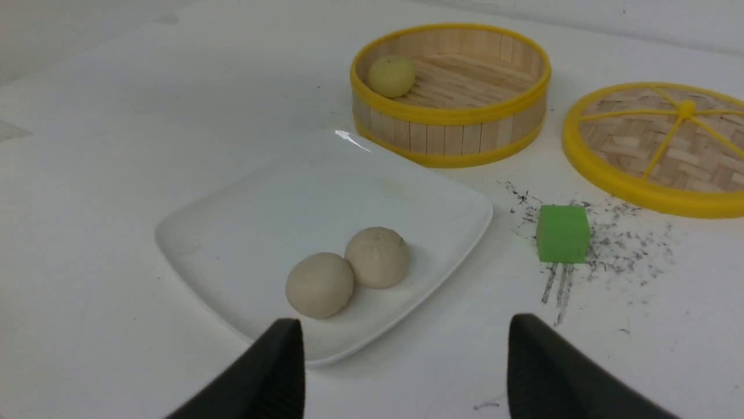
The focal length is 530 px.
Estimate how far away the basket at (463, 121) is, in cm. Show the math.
Actual size ≈ 20.2 cm
Edges: (353, 95), (546, 95)
Size in the image = 546 − 353 = 193 px
Depth = focal length × actual size ÷ size in the image = 530 × 20.2 ÷ 193 = 55.5 cm
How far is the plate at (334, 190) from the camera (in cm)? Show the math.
Actual size ≈ 23.5 cm
Edges: (217, 314), (428, 169)
Size in the image = √((428 − 217)² + (314 − 169)²) = 256 px
Depth = focal length × actual size ÷ size in the image = 530 × 23.5 ÷ 256 = 48.7 cm
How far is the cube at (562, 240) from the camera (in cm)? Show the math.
Actual size ≈ 4.7 cm
Edges: (562, 262), (564, 206)
Size in the image = √((564 − 562)² + (262 − 206)²) = 56 px
Depth = focal length × actual size ÷ size in the image = 530 × 4.7 ÷ 56 = 44.5 cm
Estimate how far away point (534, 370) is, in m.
0.099
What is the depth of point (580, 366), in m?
0.091
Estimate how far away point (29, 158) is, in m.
0.618
